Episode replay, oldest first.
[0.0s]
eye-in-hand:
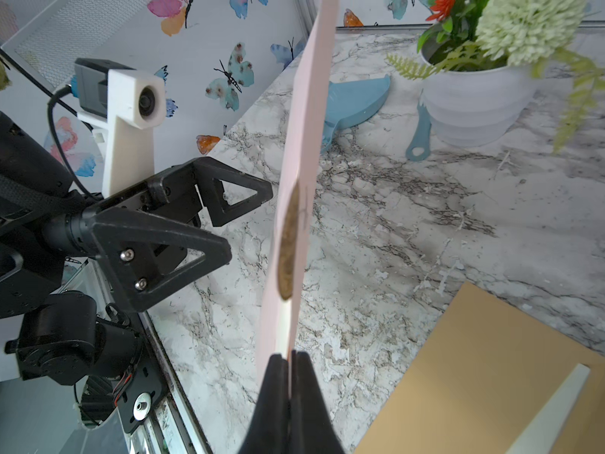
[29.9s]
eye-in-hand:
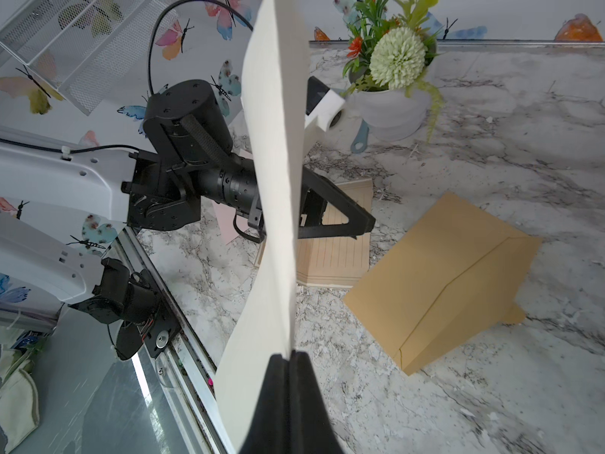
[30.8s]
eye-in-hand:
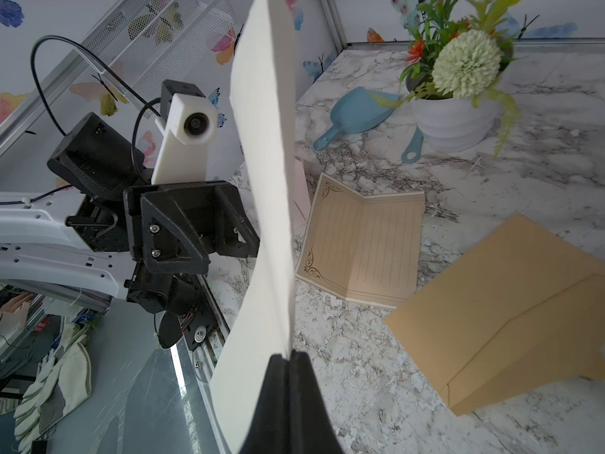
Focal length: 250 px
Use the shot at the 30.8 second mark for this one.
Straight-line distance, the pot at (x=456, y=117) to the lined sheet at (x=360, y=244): 8.5 inches.
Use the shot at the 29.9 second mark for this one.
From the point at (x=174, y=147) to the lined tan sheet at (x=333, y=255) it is 10.9 inches.
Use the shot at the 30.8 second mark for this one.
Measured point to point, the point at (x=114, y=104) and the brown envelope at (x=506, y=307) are 31.7 inches apart.
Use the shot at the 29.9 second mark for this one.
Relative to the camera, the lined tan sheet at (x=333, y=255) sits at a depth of 16.4 inches.
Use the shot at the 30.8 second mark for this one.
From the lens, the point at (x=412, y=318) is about 13.8 inches away.
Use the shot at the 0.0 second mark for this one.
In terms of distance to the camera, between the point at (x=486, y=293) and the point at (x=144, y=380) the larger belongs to the point at (x=144, y=380).
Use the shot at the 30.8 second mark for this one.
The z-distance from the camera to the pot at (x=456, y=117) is 14.6 inches.
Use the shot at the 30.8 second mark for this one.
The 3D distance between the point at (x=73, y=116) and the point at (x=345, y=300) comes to 26.9 inches.
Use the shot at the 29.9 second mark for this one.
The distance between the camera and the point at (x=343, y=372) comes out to 13.3 inches.
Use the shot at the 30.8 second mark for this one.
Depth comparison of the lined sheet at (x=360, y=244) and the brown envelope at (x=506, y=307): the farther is the lined sheet.
